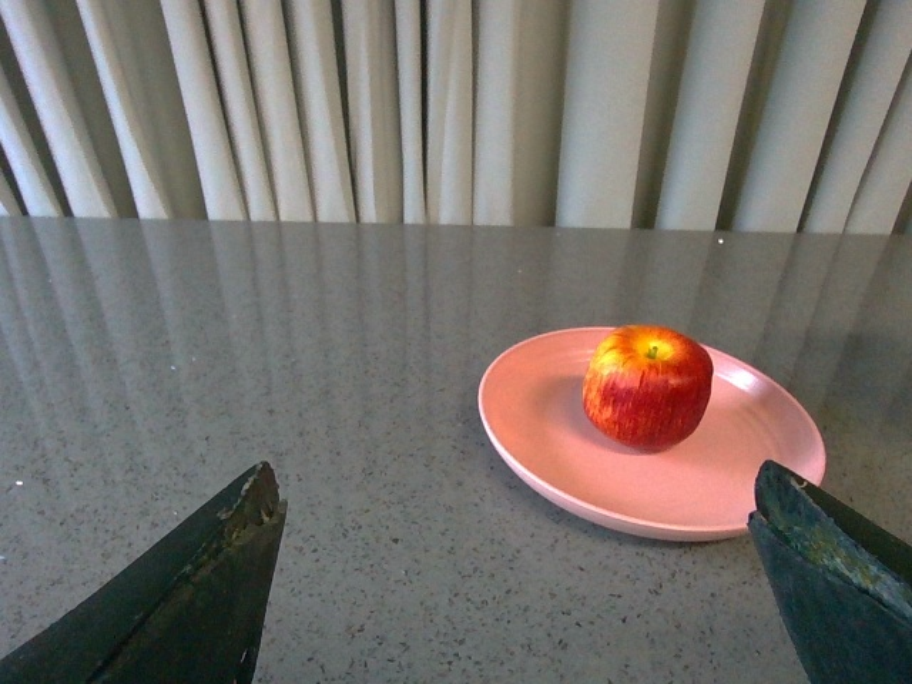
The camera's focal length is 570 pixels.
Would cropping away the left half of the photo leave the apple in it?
Yes
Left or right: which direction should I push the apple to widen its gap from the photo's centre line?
Right
